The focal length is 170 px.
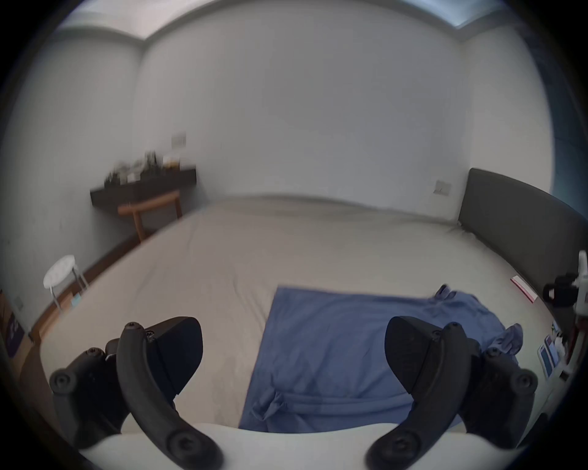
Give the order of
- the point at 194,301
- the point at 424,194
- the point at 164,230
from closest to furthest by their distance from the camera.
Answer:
the point at 194,301
the point at 164,230
the point at 424,194

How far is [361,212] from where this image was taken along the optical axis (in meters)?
1.057

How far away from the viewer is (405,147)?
965 mm

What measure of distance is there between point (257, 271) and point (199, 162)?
3.902 ft

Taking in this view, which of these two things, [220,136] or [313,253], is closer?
[313,253]

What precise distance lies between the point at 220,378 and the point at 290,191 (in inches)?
45.81

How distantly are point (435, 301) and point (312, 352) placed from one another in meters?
0.361

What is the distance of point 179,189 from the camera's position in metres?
1.074

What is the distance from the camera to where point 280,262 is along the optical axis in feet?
1.797

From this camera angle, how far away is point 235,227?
0.768 meters

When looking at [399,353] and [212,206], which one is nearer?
[399,353]

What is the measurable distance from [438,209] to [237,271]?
151.8 cm

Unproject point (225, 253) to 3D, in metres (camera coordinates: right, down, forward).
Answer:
(-0.240, 0.062, 0.573)

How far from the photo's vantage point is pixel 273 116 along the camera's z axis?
1.005 metres

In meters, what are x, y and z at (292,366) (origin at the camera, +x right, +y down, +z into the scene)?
(-0.003, 0.234, 0.255)

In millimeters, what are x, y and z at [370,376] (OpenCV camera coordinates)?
(137, 254, 227)

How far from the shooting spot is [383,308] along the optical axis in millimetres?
377

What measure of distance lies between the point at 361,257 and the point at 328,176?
73.9 cm

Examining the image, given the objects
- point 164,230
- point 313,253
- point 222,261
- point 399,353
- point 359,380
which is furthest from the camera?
point 164,230

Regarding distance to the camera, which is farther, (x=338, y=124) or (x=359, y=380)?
(x=338, y=124)

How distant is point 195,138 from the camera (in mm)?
1109

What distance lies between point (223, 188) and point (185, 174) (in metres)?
0.326

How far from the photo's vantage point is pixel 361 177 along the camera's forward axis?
111.3cm
